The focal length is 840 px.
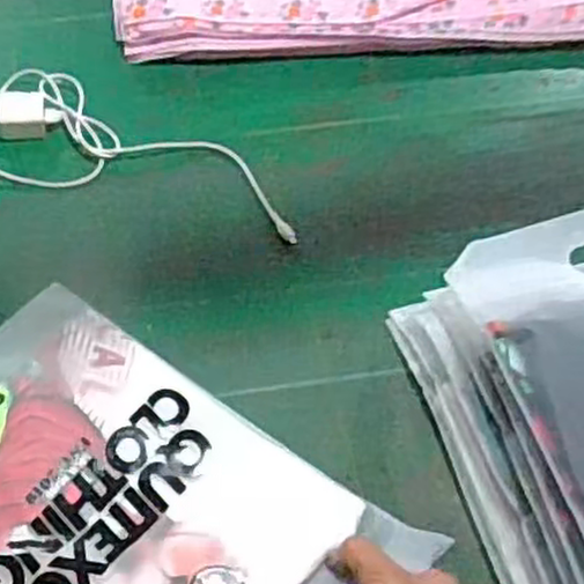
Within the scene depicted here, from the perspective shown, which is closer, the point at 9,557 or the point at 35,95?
the point at 9,557

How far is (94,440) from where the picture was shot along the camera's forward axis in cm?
57.7

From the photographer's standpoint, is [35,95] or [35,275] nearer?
[35,275]

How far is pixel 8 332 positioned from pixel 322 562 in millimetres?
296

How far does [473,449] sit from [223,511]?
0.177 meters

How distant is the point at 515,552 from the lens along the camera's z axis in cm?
56.1

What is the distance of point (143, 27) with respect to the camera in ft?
2.696

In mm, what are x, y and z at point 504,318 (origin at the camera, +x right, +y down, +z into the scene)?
(134, 19, 576)

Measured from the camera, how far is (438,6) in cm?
87.9

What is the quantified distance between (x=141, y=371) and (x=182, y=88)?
335 millimetres

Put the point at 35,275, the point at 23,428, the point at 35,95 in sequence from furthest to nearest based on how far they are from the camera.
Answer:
the point at 35,95
the point at 35,275
the point at 23,428

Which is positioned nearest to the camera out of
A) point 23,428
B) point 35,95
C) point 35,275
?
point 23,428

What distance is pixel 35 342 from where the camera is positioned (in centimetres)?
62.4

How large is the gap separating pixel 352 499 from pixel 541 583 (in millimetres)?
126

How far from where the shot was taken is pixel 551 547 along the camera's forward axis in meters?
0.531

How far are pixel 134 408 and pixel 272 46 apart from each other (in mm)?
418

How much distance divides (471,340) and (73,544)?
11.88 inches

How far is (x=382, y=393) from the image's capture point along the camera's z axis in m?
0.653

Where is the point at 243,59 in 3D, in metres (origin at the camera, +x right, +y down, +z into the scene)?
(-0.052, -0.231, 0.865)

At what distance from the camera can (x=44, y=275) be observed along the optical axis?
2.201 ft

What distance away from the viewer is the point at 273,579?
1.712 ft

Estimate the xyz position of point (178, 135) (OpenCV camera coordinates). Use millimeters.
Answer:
(-108, -144, 787)
